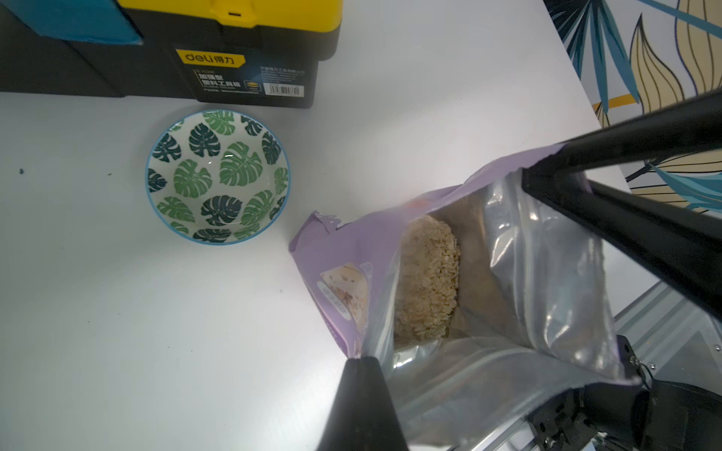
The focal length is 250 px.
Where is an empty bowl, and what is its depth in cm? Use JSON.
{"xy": [217, 176], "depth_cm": 27.7}
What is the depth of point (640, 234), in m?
0.087
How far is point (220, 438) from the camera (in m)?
0.250
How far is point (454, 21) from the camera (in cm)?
40.1
